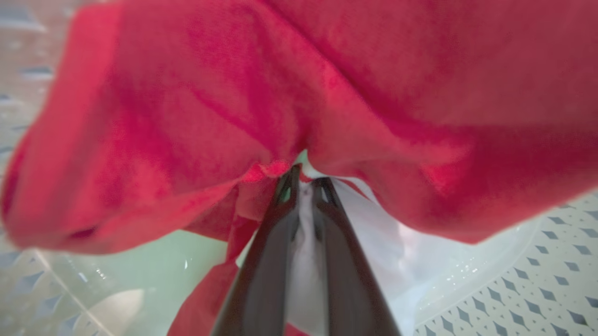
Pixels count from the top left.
From this vantage point, how far off is the spot at (x=545, y=257)? Round it. Spell it out. Answer: fourteen centimetres
Estimate how far from the lens the spot at (x=474, y=262) is. Round it. Spell it out. Answer: fifteen centimetres
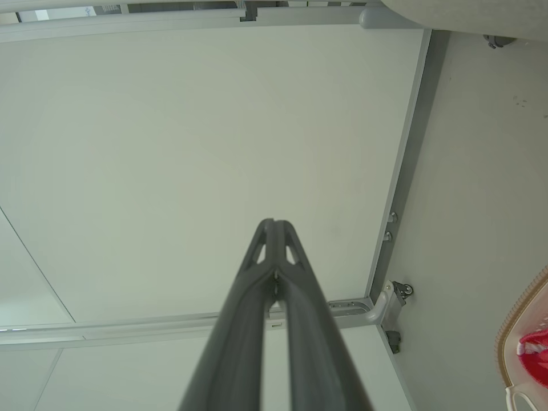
From this vantage point, how far off is the spot at (x=221, y=232)? Round it. Spell it out. Answer: ninety-one centimetres
Estimate how far from the lens the spot at (x=48, y=338) is. Round it. Spell it out. Answer: one hundred one centimetres
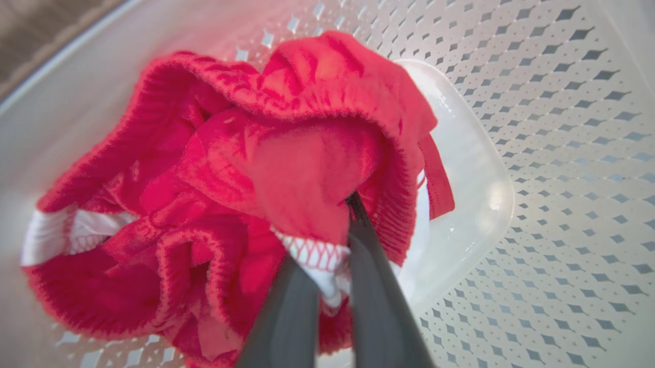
From this vantage point, how far off is the spot at (x=543, y=32)? Round it. Spell it out. Answer: thirteen centimetres
Estimate how far from the lens the spot at (x=463, y=136) is. Round it. Spell it out. Answer: twenty-two centimetres
